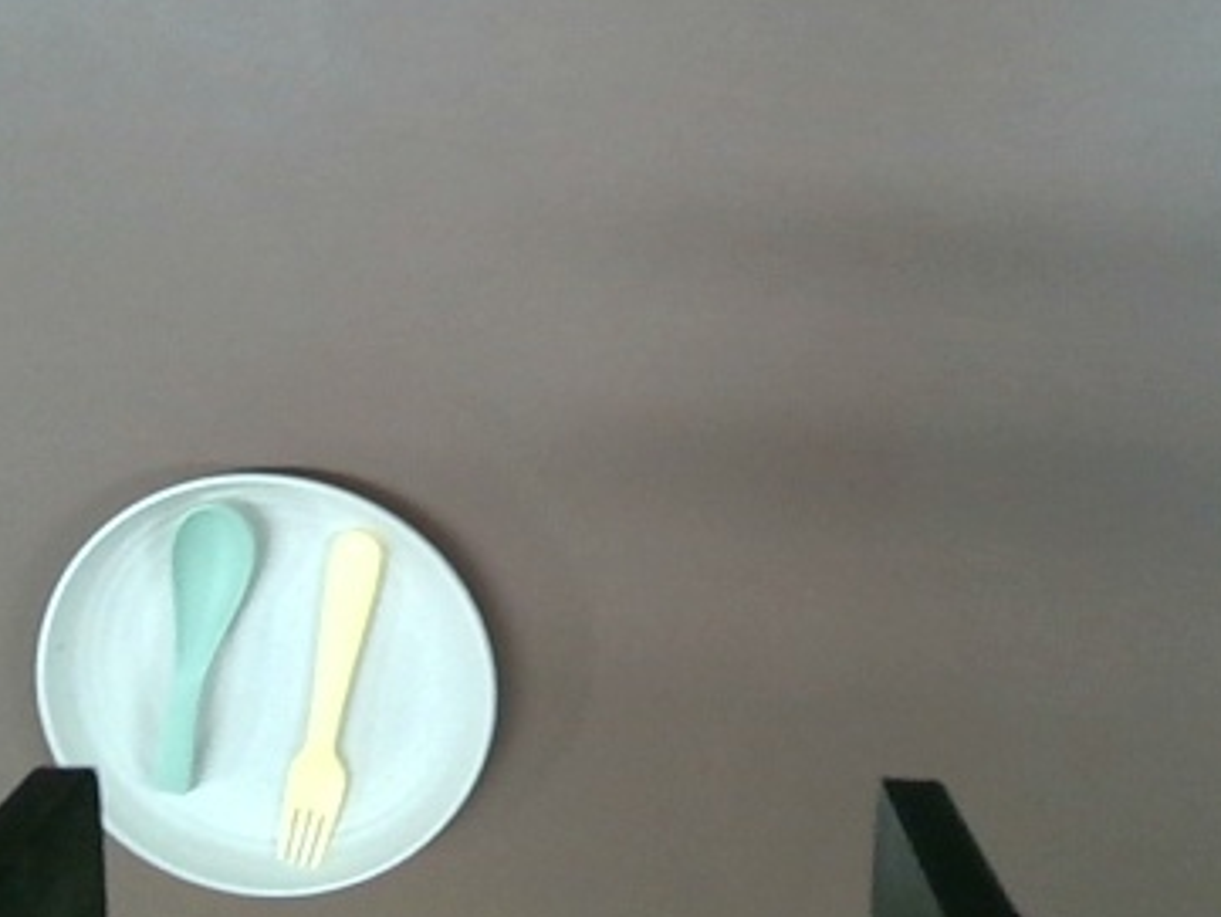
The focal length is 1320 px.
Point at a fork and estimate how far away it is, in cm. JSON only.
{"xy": [312, 800], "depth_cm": 59.7}
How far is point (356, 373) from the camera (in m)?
0.566
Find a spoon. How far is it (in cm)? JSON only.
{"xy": [214, 543], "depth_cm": 57.1}
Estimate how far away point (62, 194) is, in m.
0.550
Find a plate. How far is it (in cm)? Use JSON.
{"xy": [417, 729], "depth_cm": 59.1}
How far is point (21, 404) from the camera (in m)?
0.568
